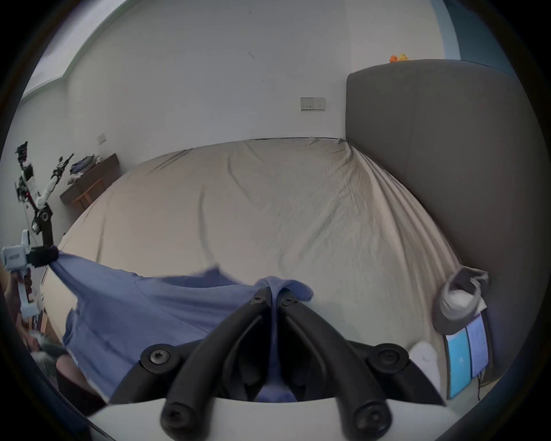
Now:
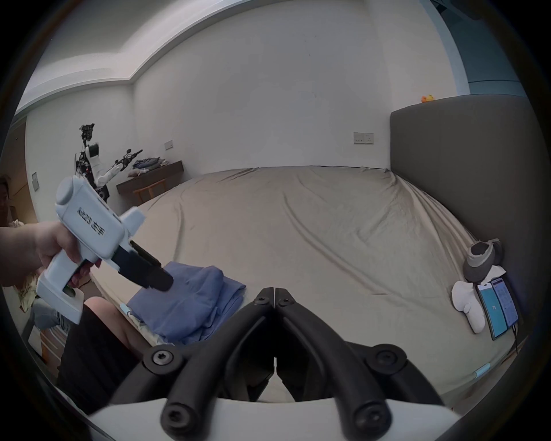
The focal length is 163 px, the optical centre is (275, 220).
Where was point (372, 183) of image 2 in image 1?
[319, 160]
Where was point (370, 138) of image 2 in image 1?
[320, 104]
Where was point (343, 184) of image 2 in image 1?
[281, 165]
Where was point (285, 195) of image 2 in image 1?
[204, 191]
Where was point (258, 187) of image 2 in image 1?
[180, 181]
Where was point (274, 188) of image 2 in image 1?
[196, 180]
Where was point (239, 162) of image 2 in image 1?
[172, 145]
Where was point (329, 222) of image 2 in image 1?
[245, 239]
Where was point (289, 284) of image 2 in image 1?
hidden
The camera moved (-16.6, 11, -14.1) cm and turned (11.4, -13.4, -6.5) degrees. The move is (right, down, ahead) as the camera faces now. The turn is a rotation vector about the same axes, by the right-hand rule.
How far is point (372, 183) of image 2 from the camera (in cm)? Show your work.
Same point in image 1: (319, 160)
Lens distortion: too large to triangulate
Depth ≈ 82.2 cm
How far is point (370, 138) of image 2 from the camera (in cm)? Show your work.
Same point in image 1: (320, 104)
Lens distortion: too large to triangulate
Depth ≈ 110.1 cm
